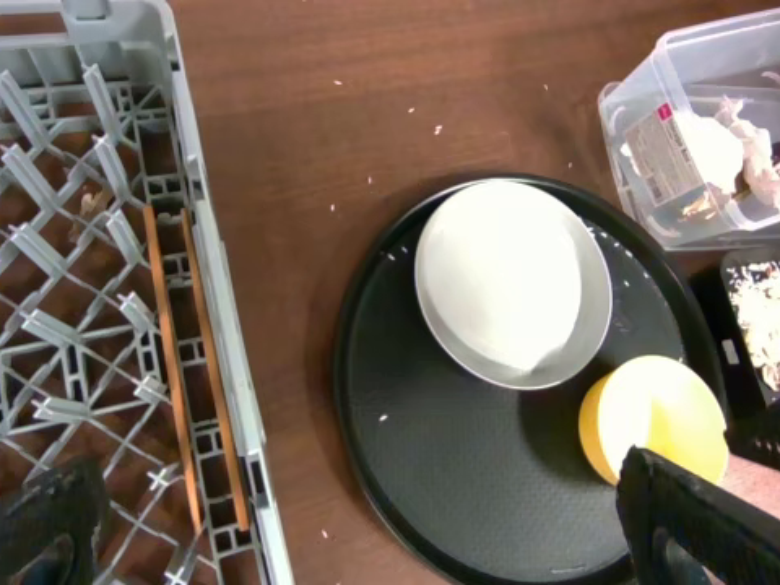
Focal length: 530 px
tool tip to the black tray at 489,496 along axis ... 238 millimetres
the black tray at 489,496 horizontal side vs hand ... right
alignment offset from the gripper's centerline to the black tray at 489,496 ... 99 millimetres to the right; 261 millimetres down
